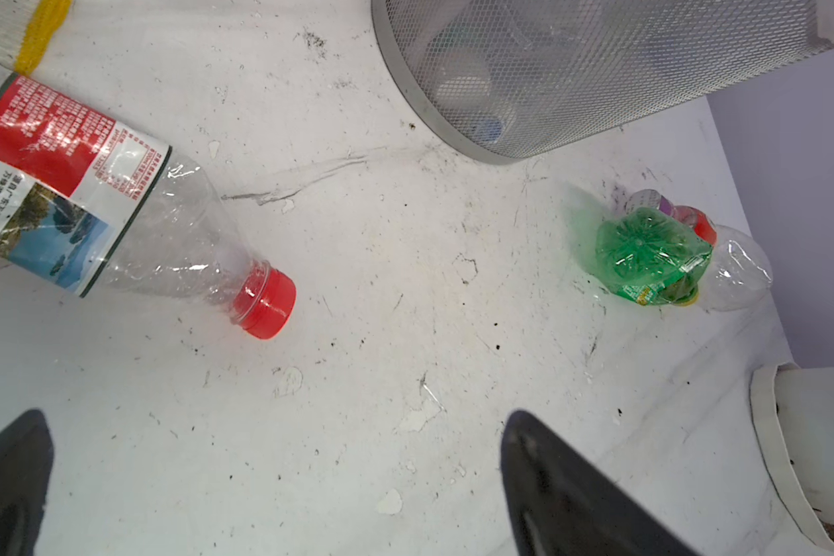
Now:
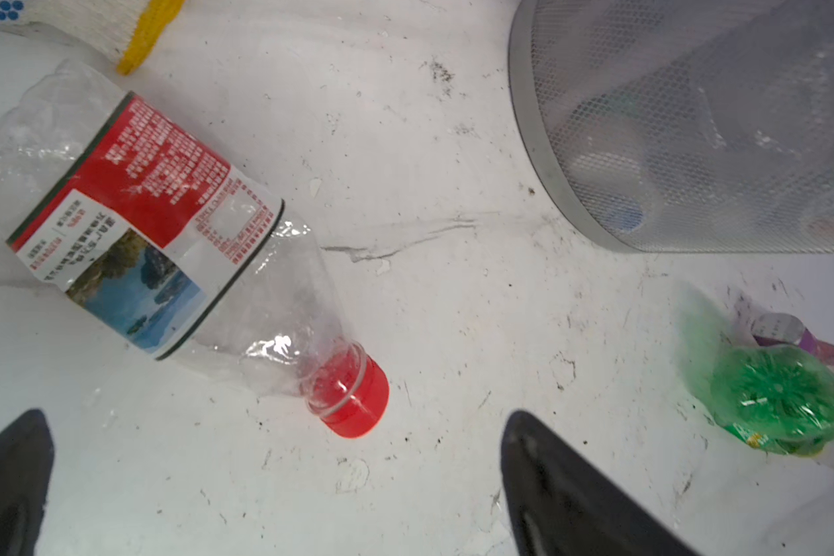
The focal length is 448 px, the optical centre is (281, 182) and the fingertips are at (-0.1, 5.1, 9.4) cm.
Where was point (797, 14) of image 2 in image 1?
out of view
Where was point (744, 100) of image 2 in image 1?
[532, 5]
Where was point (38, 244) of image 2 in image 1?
out of view
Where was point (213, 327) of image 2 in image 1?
[125, 255]
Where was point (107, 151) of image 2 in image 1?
[1, 116]
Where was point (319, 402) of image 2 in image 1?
[234, 311]
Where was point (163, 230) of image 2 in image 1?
[66, 180]
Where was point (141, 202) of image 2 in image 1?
[41, 157]
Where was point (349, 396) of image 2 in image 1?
[258, 299]
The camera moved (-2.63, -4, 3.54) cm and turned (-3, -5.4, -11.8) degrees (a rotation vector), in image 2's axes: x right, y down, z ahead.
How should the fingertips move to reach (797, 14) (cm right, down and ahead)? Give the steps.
Match in image 1: out of view, so can't triangulate
Estimated depth ≈ 19.0 cm
Right of the camera ≈ 22.1 cm
Down from the camera ≈ -6.7 cm
Offset = (right, down, depth) - fingertips = (22.1, -6.7, 19.0) - (-0.1, 5.1, 9.4) = (22.2, -11.8, 9.6) cm
Between the fingers? no
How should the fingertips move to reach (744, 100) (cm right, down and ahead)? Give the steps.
Match in image 1: (532, 5)
Lens distortion: small
With the camera's turn undone = (532, 5) rotated by (3, 5.4, 11.8) degrees = (634, 30)
Disparity in x = 634 - 744 = -110 px
Pixels from centre = 634 - 281 = 353 px
Depth = (focal length * move right - pixels from centre * move ahead) / disparity = (448 * (-2.63) - 353 * 3.54) / (-110) = (-1178.24 - 1249.62) / (-110) = -2427.86 / (-110) = 22.1 cm
Right of the camera ≈ 23.0 cm
Down from the camera ≈ -3.8 cm
Offset = (right, down, depth) - fingertips = (23.0, -3.8, 22.1) - (-0.1, 5.1, 9.4) = (23.1, -8.9, 12.7) cm
Between the fingers? no
